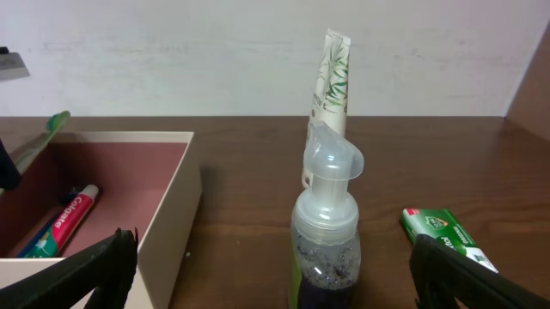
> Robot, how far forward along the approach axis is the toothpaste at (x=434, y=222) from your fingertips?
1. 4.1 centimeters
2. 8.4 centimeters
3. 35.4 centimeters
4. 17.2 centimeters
4. 17.2 centimeters
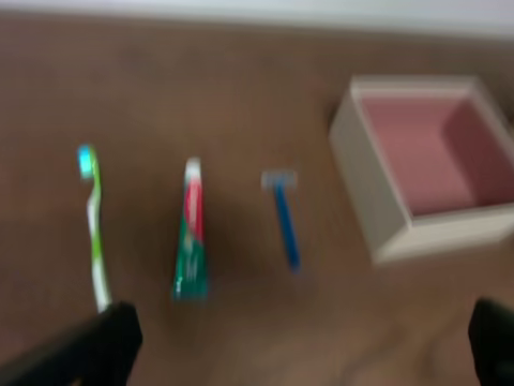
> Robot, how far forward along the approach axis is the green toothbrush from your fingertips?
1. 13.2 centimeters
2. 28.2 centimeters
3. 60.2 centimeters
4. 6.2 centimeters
2. 28.2 centimeters
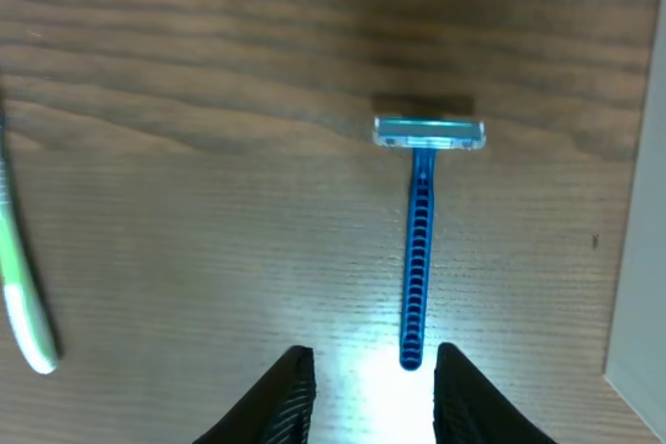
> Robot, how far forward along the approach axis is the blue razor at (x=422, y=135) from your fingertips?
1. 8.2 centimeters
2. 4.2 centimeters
1. 8.2 centimeters
